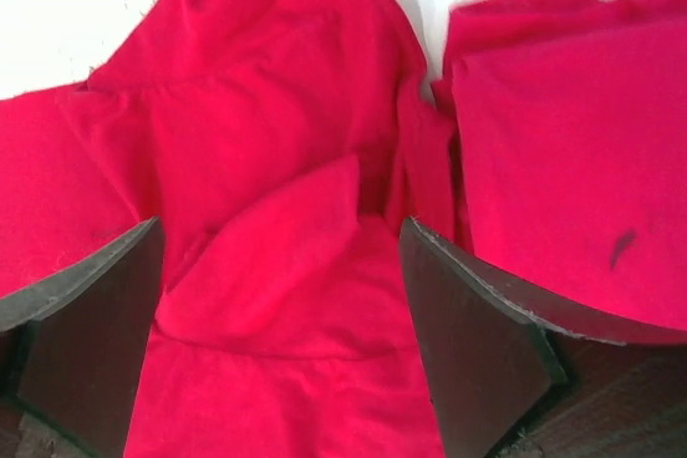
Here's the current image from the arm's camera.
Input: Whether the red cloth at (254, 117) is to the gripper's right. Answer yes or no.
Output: No
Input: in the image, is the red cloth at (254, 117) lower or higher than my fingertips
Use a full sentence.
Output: In the image, the red cloth at (254, 117) appears higher than the fingertips.
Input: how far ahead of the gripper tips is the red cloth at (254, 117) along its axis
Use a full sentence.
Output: The along-axis distance from the fingertips to the red cloth at (254, 117) works out to 14.5 cm.
